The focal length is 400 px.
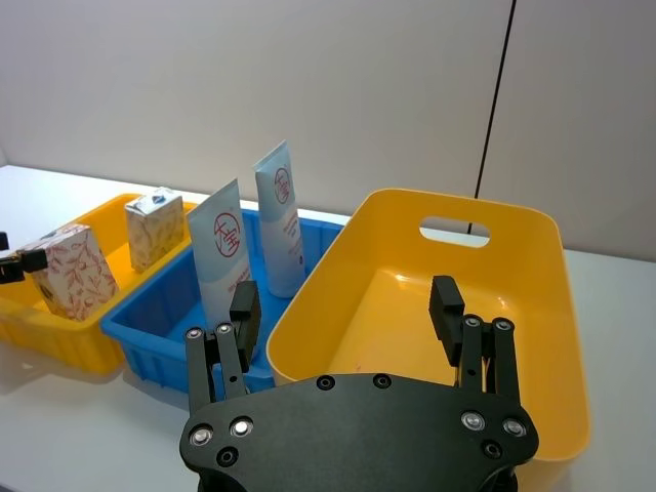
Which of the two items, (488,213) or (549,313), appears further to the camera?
(488,213)

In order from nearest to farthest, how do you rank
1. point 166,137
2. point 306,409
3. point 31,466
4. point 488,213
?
point 306,409 → point 31,466 → point 488,213 → point 166,137

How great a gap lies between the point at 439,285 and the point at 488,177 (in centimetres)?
40.9

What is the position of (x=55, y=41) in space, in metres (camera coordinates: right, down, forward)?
(-0.445, -0.330, 0.649)

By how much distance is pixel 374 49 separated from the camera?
1.616 ft

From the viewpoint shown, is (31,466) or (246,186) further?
(246,186)

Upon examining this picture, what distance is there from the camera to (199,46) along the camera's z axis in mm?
571

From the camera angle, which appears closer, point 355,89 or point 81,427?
point 81,427

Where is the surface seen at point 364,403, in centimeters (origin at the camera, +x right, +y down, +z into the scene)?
(1.0, 4.5, 11.4)

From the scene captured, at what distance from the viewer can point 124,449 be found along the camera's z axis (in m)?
0.325

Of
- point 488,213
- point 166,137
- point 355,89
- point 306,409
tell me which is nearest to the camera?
point 306,409

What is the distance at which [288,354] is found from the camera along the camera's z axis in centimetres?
29.3

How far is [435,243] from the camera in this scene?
46.3 cm

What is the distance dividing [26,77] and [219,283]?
0.675 metres

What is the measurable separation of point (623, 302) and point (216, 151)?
60.5cm

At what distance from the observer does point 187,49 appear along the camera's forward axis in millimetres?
579

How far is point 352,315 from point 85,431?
26.3cm

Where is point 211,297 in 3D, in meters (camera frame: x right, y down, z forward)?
(-0.099, 0.045, 0.337)

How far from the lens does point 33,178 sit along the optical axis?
0.777 m

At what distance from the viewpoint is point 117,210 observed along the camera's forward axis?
21.37 inches

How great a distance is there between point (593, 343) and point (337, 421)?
1.328 ft

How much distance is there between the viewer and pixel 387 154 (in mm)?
569

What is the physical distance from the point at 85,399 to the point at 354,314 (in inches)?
10.58
